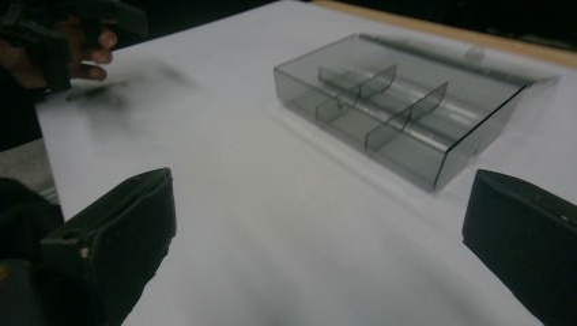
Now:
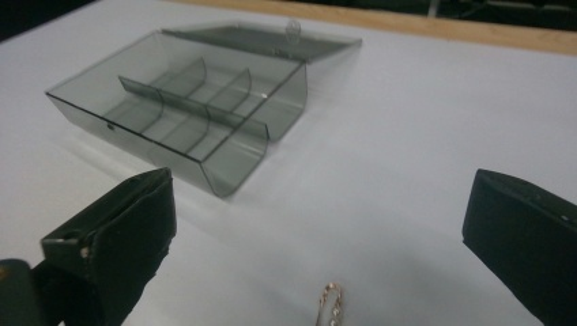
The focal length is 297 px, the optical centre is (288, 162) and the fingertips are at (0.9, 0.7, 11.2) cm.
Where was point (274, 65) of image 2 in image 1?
[479, 84]
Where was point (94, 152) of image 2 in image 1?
[294, 125]
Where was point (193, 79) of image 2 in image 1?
[382, 82]
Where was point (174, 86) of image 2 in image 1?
[369, 84]
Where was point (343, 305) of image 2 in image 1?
out of view
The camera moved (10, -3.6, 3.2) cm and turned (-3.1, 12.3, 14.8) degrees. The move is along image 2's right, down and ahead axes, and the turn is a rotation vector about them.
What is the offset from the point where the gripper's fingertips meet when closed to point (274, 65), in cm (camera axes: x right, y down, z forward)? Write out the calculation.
Match in image 1: (479, 84)
Lens distortion: small
With the camera's turn undone = (479, 84) rotated by (3.1, -12.3, -14.8) degrees = (377, 40)
Shift in x = 377 − 274 = 103 px
Pixels from centre = 377 − 288 = 89 px
Depth = (focal length × move right − pixels from centre × move ahead) / shift = (297 × 10 − 89 × 3.2) / 103 = (2970 − 284.8) / 103 = 2685.2 / 103 = 26.1 cm
Right of the camera = (x − centre x) × depth / focal length = (274 − 288) × 26.1 / 297 = -1.2 cm
Down from the camera = (y − centre y) × depth / focal length = (65 − 162) × 26.1 / 297 = -8.5 cm
From the fingertips = (right, down, depth) − fingertips = (-1.2, -8.5, 26.1) − (0.9, 0.7, 11.2) = (-2.1, -9.2, 14.9) cm
If I closed now, would that point be between the fingertips? no
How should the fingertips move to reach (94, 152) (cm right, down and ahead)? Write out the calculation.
Match in image 1: (294, 125)
Lens distortion: small
With the camera's turn undone = (294, 125) rotated by (3.1, -12.3, -14.8) degrees = (218, 116)
Shift in x = 218 − 94 = 124 px
Pixels from centre = 218 − 288 = -70 px
Depth = (focal length × move right − pixels from centre × move ahead) / shift = (297 × 10 − (-70) × 3.2) / 124 = (2970 − (-224)) / 124 = 3194 / 124 = 25.8 cm
Right of the camera = (x − centre x) × depth / focal length = (94 − 288) × 25.8 / 297 = -16.9 cm
Down from the camera = (y − centre y) × depth / focal length = (152 − 162) × 25.8 / 297 = -0.9 cm
From the fingertips = (right, down, depth) − fingertips = (-16.9, -0.9, 25.8) − (0.9, 0.7, 11.2) = (-17.8, -1.6, 14.6) cm
If I closed now, would that point be between the fingertips? no
